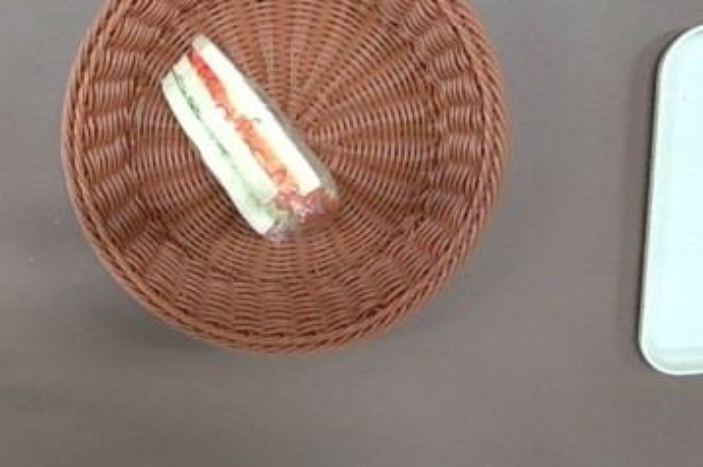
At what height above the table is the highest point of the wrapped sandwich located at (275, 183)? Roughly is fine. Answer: It reaches 13 cm.
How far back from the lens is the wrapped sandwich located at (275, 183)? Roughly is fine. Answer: 44 cm.
